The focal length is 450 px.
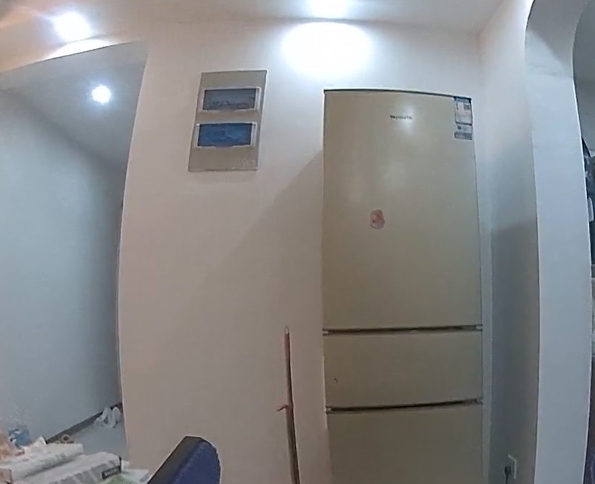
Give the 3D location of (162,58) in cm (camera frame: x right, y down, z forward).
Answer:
(-72.9, -94.0, 211.4)

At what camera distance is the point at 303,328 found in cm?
166.5

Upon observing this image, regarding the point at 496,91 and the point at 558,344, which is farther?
the point at 496,91

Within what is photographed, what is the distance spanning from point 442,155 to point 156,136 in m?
1.312

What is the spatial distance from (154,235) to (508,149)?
1.570 metres

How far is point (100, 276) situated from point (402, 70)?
3.193m

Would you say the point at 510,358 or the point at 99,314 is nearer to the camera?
the point at 510,358

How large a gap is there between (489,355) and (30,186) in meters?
3.184

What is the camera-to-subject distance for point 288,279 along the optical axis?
1.874 metres

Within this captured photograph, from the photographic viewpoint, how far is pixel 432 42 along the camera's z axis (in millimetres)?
2057

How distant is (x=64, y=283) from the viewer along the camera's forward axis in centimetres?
333.1

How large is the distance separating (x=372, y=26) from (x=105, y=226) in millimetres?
3034

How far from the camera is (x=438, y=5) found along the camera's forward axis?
1898mm

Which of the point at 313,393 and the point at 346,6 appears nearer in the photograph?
the point at 313,393

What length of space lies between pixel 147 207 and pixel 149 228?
9.4 centimetres

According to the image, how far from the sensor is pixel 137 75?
257.8 cm

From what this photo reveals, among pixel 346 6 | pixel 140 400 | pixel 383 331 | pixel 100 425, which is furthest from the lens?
pixel 100 425

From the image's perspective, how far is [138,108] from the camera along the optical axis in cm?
206.9

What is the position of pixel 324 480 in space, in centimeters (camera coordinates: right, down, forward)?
(7.0, 91.1, 156.6)

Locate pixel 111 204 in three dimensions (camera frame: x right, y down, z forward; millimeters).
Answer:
(-1825, -409, 4132)

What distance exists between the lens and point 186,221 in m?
1.950

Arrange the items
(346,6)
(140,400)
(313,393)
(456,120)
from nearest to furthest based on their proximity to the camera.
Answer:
(456,120), (313,393), (140,400), (346,6)

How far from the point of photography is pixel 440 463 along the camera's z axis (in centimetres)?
127.3
